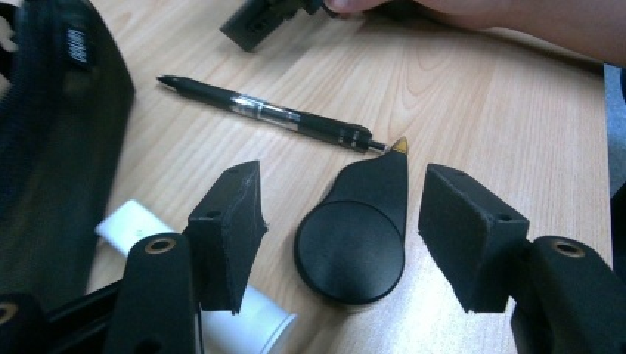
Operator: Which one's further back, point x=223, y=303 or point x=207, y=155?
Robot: Point x=207, y=155
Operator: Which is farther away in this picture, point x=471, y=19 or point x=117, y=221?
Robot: Point x=471, y=19
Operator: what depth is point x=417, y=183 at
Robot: 18.0 cm
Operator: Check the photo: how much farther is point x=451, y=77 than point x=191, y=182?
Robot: 6.1 cm
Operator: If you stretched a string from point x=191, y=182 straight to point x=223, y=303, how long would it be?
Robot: 10.5 cm
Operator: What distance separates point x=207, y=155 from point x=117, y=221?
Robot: 6.0 cm
